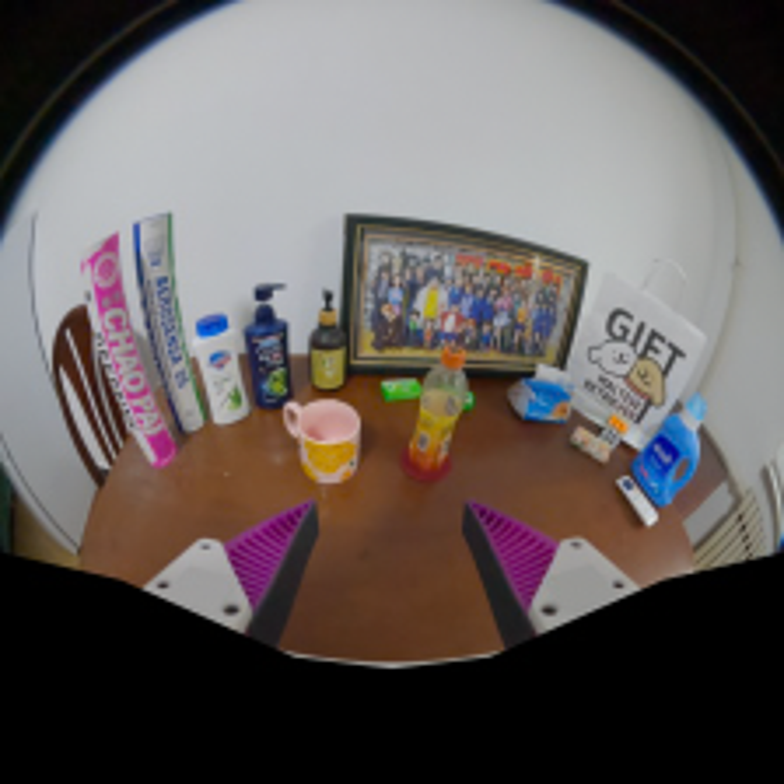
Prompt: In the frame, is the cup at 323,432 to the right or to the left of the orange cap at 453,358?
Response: left

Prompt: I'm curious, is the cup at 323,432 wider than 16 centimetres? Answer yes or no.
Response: No

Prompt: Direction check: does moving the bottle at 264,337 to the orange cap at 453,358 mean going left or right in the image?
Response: right

